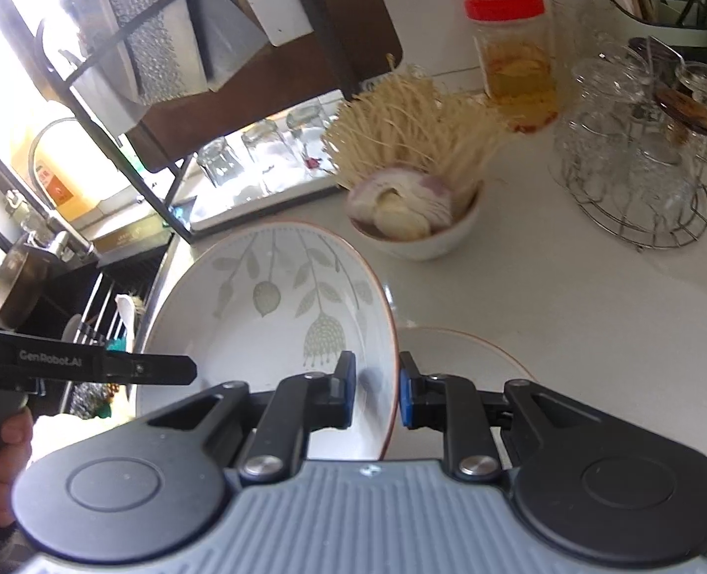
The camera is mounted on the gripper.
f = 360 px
Query: Which is the far one, the leaf-patterned plate at (272, 322) or the bowl at (424, 249)?
Result: The bowl.
Query: Point (477, 426) vs point (617, 276): is the first one nearer the camera?
Result: Yes.
Query: Pick the farther one: the noodles at (406, 124) or the tap at (73, 241).
Result: The tap.
Query: Pick the farther one: point (651, 377) or point (384, 147).
Result: Point (384, 147).
Query: Could you figure out which of point (284, 45) and point (411, 219) is farther away?
Result: Point (284, 45).
